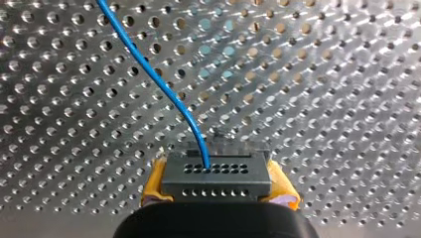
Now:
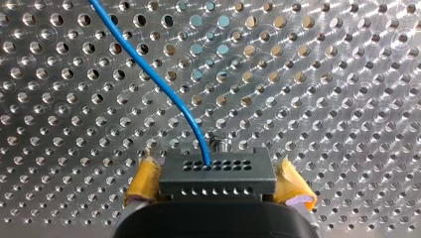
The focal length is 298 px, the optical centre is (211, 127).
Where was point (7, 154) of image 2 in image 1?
[24, 143]
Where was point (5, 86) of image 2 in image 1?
[27, 79]
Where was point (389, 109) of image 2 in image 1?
[379, 110]
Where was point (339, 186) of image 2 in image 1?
[333, 182]
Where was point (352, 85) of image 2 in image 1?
[346, 87]
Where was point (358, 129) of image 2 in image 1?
[351, 128]
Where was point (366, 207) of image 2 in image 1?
[358, 203]
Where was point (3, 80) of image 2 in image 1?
[25, 73]
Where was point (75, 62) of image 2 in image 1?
[93, 58]
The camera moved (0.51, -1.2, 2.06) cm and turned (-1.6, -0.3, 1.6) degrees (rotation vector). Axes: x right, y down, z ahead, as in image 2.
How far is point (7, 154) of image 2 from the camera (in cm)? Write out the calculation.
In image 1: (24, 143)
Lens distortion: small
With the camera's turn undone = (24, 143) rotated by (1.6, 0.3, -1.6) degrees = (27, 140)
Shift in x = 27 − 7 = 20 px
Pixels from centre = 27 − 211 = -184 px
Depth = (focal length × move right − pixels from centre × move ahead) ÷ shift = (298 × 0.51 − (-184) × 2.06) ÷ 20 = (151.98 − (-379.04)) ÷ 20 = 531.02 ÷ 20 = 26.6 cm
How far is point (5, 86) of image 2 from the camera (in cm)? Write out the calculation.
In image 1: (27, 79)
Lens distortion: small
With the camera's turn undone = (27, 79) rotated by (1.6, 0.3, -1.6) degrees = (27, 76)
Shift in x = 27 − 5 = 22 px
Pixels from centre = 27 − 211 = -184 px
Depth = (focal length × move right − pixels from centre × move ahead) ÷ shift = (298 × 0.51 − (-184) × 2.06) ÷ 22 = (151.98 − (-379.04)) ÷ 22 = 531.02 ÷ 22 = 24.1 cm
